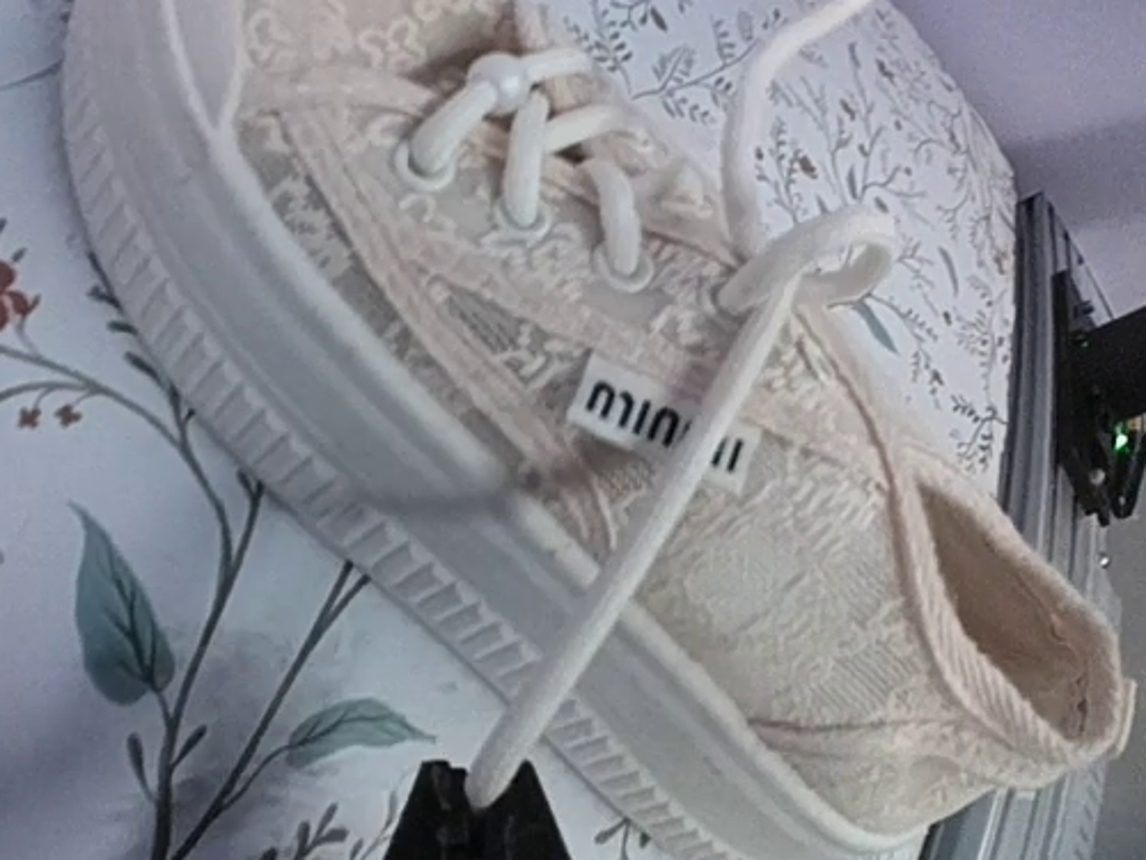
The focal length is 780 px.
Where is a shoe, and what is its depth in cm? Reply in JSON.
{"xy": [443, 290], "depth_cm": 10.1}
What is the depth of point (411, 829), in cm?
7.4
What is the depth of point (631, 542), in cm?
9.2
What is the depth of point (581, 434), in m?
0.099
